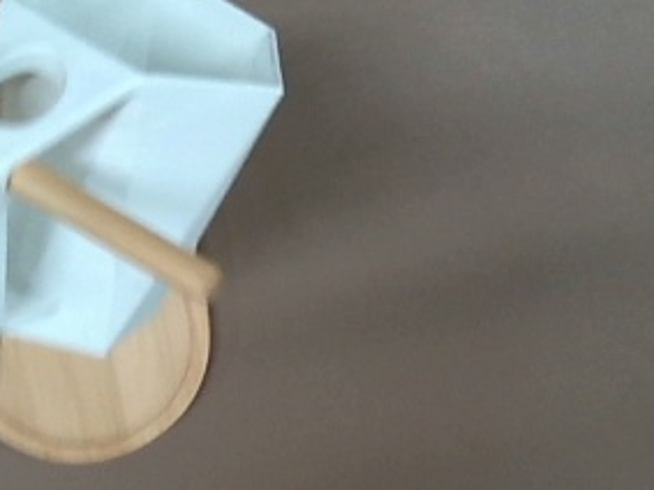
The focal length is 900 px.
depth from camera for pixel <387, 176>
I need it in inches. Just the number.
19.8
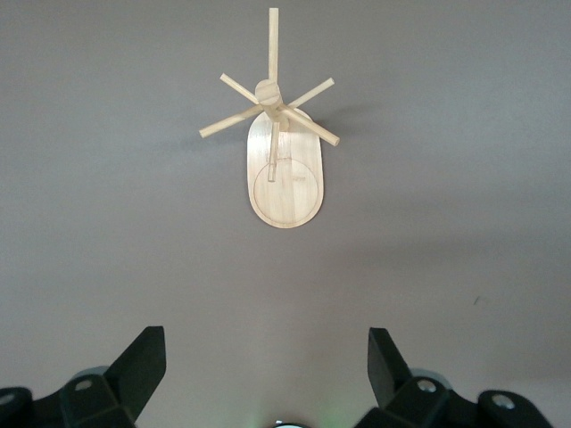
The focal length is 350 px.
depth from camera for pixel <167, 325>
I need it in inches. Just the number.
27.3
